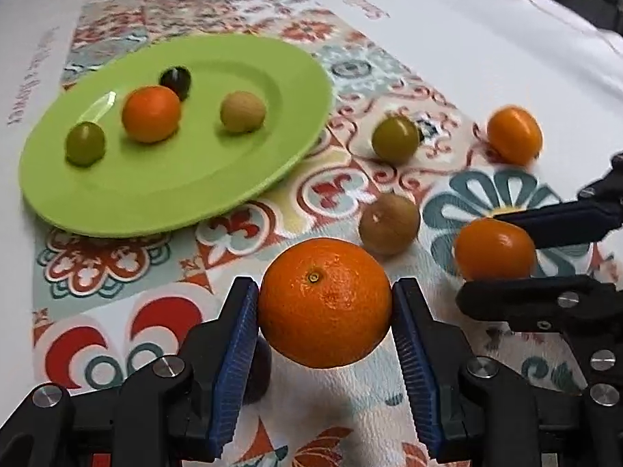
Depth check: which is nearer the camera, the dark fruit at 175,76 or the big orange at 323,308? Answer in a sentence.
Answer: When the dark fruit at 175,76 and the big orange at 323,308 are compared by distance to the camera, the closer is the big orange.
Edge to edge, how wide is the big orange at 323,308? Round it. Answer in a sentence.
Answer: The real width of the big orange at 323,308 is roughly 0.04 m.
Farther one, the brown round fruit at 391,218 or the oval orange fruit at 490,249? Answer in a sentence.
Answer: Comparing the brown round fruit at 391,218 with the oval orange fruit at 490,249, the object at greater depth is the brown round fruit.
